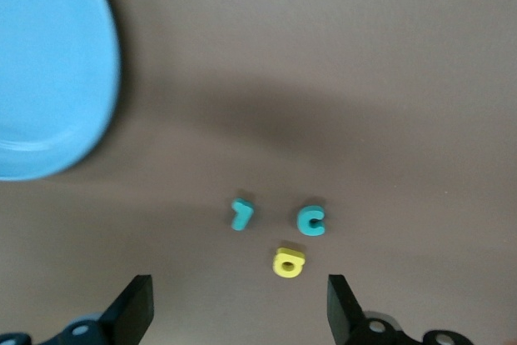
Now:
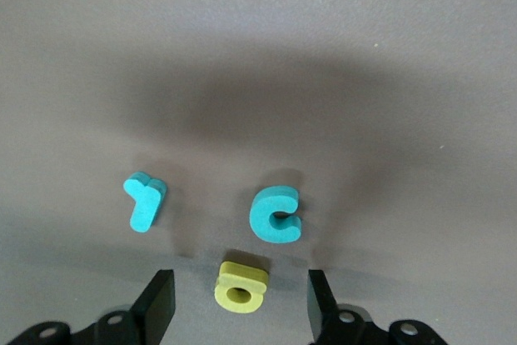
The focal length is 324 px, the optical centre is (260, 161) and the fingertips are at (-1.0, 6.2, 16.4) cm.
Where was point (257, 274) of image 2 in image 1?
[299, 253]
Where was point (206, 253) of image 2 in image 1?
[270, 242]
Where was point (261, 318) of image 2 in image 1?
[299, 281]
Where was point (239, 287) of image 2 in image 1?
[288, 261]
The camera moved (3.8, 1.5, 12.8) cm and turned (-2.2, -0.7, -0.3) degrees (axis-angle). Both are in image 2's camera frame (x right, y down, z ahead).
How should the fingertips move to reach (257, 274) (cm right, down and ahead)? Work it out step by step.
In image 1: (299, 253)
Lens distortion: small
Without the rotation = (299, 253) rotated by (2.2, 0.7, 0.3) degrees = (302, 240)
Shift in x = 302 - 257 = 45 px
Pixels from centre = 302 - 260 = 42 px
Depth = (focal length · move right - pixels from centre · move ahead) / shift = (324 · 3.8 - 42 · 12.8) / 45 = (1231.2 - 537.6) / 45 = 693.6 / 45 = 15.4 cm
Right of the camera = (x - centre x) · depth / focal length = (257 - 260) · 15.4 / 324 = -0.1 cm
Down from the camera = (y - centre y) · depth / focal length = (274 - 161) · 15.4 / 324 = 5.4 cm
From the fingertips = (right, down, depth) - fingertips = (-0.1, 5.4, 15.4) - (-1.0, 6.2, 16.4) = (0.9, -0.8, -1.0) cm
Is that point where the fingertips would close? yes
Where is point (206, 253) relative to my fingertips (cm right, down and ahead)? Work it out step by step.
In image 1: (270, 242)
Lens distortion: small
Without the rotation = (270, 242) rotated by (2.2, 0.7, 0.3) degrees = (273, 229)
Shift in x = 273 - 206 = 67 px
Pixels from centre = 273 - 260 = 13 px
Depth = (focal length · move right - pixels from centre · move ahead) / shift = (324 · 3.8 - 13 · 12.8) / 67 = (1231.2 - 166.4) / 67 = 1064.8 / 67 = 15.9 cm
Right of the camera = (x - centre x) · depth / focal length = (206 - 260) · 15.9 / 324 = -2.6 cm
Down from the camera = (y - centre y) · depth / focal length = (253 - 161) · 15.9 / 324 = 4.5 cm
From the fingertips = (right, down, depth) - fingertips = (-2.6, 4.5, 15.9) - (-1.0, 6.2, 16.4) = (-1.6, -1.7, -0.5) cm
Is that point where the fingertips would close? no
